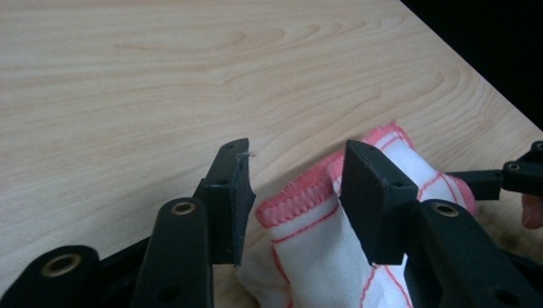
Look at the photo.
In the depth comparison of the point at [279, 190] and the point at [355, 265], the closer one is the point at [355, 265].
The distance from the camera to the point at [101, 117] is 142mm.
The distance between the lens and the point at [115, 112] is 147mm.
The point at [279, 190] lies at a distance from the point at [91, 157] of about 96mm.
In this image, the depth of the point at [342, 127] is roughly 207mm.
